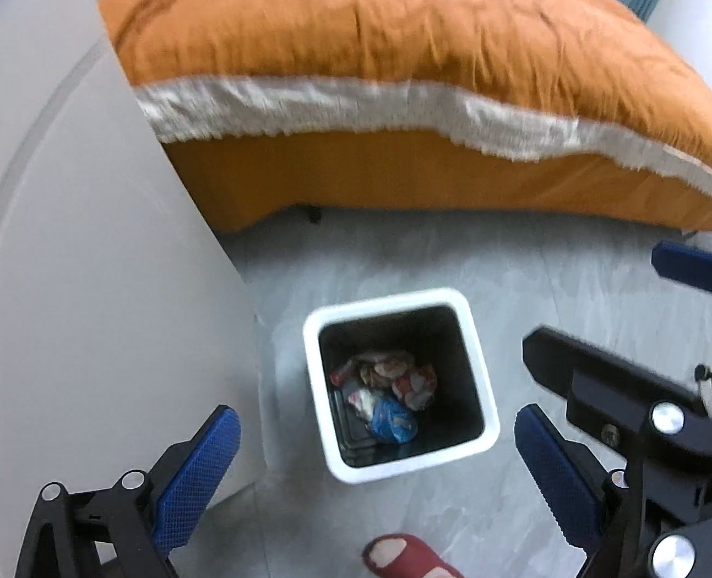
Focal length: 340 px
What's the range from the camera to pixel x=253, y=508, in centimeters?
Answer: 55.2cm
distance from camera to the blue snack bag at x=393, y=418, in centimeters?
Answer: 57.5cm
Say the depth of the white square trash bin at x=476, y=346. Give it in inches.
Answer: 15.5in
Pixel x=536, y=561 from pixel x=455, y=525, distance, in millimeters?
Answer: 245mm
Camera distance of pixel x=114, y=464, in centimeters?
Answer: 14.9cm
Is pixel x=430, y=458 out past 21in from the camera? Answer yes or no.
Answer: no
